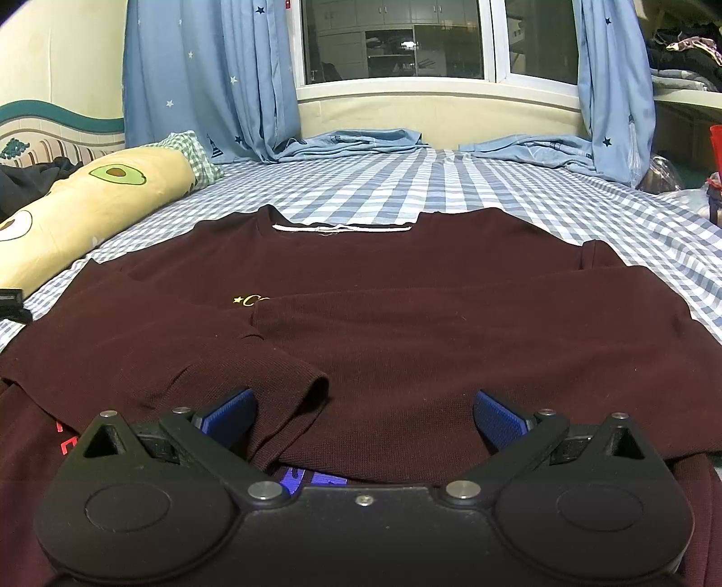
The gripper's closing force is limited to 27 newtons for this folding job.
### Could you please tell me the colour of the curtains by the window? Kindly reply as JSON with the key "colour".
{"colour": "blue"}

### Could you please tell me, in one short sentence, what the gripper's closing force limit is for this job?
The closing force limit is 27 newtons.

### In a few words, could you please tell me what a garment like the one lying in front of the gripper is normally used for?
Wearing on the upper body.

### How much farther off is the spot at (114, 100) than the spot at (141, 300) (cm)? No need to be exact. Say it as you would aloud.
seventy-eight centimetres

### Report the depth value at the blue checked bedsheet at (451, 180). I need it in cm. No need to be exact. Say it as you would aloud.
sixty-five centimetres

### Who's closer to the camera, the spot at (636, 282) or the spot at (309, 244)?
the spot at (636, 282)

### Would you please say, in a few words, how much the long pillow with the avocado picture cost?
Sorry, the photo can't show that.

